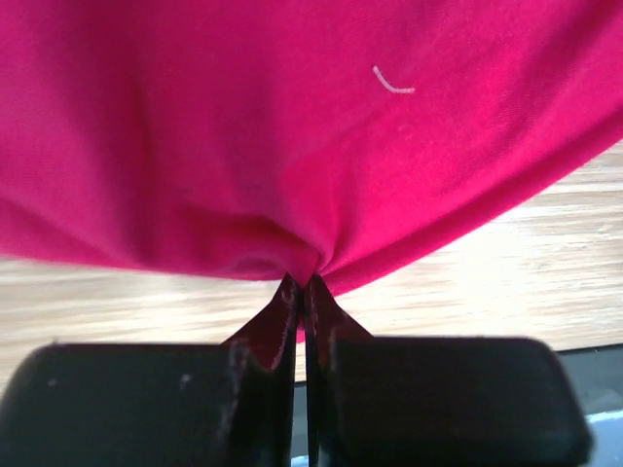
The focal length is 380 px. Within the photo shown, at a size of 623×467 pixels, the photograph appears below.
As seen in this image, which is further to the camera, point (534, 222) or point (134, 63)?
point (534, 222)

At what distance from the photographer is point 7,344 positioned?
15.9cm

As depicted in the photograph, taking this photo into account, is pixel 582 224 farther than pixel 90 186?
Yes

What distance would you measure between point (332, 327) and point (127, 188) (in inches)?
3.00

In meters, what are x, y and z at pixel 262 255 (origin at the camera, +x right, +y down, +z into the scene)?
(-0.018, 0.007, 0.139)

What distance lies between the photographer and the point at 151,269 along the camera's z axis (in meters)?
0.14

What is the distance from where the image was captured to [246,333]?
0.09 meters

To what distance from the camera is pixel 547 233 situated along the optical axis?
16.1 cm

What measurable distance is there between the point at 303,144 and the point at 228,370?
0.09 meters

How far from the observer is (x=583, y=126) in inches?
4.98

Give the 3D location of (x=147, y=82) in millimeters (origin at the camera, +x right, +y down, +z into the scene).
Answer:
(-43, -40, 100)

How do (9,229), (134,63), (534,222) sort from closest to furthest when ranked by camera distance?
(134,63)
(9,229)
(534,222)

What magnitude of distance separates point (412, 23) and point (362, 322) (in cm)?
13.1

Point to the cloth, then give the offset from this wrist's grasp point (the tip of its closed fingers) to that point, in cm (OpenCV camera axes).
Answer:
[292, 136], offset (-0.3, -4.8, -3.5)

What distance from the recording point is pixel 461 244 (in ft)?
0.52

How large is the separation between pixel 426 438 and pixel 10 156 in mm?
125

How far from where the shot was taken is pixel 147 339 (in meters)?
0.17

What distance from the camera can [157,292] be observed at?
151mm
